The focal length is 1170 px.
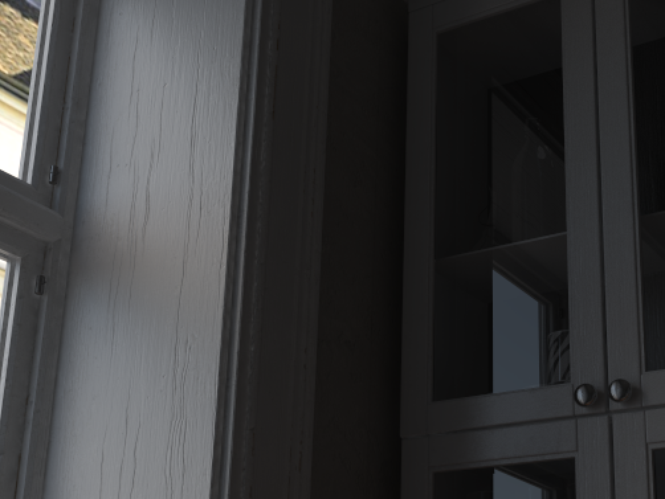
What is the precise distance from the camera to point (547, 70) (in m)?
2.22

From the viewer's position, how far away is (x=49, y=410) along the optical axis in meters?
2.00

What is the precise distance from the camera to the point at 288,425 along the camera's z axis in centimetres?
189

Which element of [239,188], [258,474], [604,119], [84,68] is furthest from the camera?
[84,68]

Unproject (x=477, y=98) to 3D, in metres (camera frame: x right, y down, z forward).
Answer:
(0.28, -0.29, 2.29)

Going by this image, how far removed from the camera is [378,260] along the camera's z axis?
7.50 ft

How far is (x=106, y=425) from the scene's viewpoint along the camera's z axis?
6.28 feet

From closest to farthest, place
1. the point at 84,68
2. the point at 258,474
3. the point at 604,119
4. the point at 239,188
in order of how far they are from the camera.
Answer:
the point at 258,474 < the point at 239,188 < the point at 604,119 < the point at 84,68

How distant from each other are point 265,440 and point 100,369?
330mm

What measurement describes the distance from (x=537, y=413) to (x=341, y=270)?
45 centimetres

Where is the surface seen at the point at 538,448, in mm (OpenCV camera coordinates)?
(346, 333, 1941)

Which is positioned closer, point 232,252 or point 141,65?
point 232,252

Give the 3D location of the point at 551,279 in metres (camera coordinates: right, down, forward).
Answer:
(0.39, 0.05, 2.06)

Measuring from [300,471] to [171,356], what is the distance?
0.28 m

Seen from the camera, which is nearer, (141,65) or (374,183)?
(141,65)

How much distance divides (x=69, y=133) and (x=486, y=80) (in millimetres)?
794

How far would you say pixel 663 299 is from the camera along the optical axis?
75.6 inches

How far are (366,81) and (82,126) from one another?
1.86 ft

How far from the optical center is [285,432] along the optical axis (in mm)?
1879

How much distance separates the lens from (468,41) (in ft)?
7.72

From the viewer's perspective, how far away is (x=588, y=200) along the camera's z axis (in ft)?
6.74

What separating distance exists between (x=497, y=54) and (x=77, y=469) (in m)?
1.11
